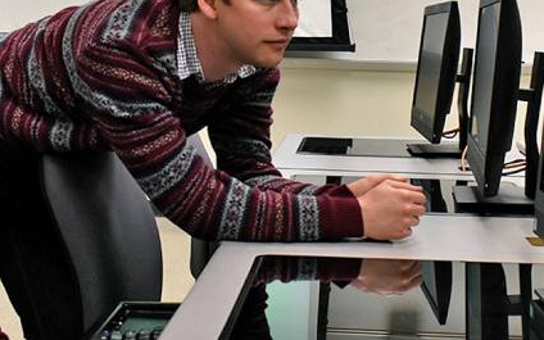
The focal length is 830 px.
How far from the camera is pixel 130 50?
1.23m

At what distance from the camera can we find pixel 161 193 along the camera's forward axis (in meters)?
1.23

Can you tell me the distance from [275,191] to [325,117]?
2122 millimetres

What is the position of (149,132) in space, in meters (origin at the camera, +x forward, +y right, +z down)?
(1.20, -0.18, -0.05)

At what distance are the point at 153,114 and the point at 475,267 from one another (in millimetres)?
508

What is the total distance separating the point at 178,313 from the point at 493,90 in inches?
28.1

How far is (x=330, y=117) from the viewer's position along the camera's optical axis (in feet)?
11.4

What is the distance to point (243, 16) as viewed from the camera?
4.38ft

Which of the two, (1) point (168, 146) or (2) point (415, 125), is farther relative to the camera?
(2) point (415, 125)

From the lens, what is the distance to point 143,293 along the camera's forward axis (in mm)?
1446

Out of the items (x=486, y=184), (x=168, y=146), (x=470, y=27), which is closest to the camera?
(x=168, y=146)

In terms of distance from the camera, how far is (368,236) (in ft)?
4.19

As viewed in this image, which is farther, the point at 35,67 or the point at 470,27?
the point at 470,27

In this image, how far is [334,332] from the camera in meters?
0.88

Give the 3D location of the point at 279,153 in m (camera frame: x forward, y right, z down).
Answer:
(2.34, 0.02, -0.05)

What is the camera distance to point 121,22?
1263 mm

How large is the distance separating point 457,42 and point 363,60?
53.5 inches

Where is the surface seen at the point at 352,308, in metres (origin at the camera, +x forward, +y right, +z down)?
(0.97, 0.09, 0.16)

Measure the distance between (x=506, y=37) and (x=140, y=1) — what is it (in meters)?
0.60

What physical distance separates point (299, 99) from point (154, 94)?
2.28m

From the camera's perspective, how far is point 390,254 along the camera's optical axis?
122 cm

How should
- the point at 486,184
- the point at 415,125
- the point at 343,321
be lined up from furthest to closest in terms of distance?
the point at 415,125
the point at 486,184
the point at 343,321
